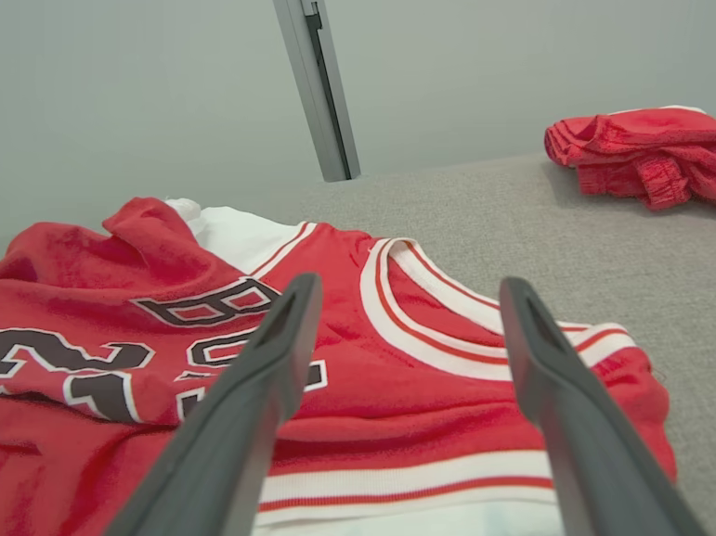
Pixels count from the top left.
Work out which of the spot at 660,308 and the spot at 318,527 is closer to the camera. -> spot at 318,527
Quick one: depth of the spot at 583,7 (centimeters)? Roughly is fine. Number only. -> 55
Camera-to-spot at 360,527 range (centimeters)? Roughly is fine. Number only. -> 16
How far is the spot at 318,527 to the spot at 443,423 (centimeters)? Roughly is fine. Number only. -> 6
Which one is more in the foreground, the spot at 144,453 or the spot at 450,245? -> spot at 144,453
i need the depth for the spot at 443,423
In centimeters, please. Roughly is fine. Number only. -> 17
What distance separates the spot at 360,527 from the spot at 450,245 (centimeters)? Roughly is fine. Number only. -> 18
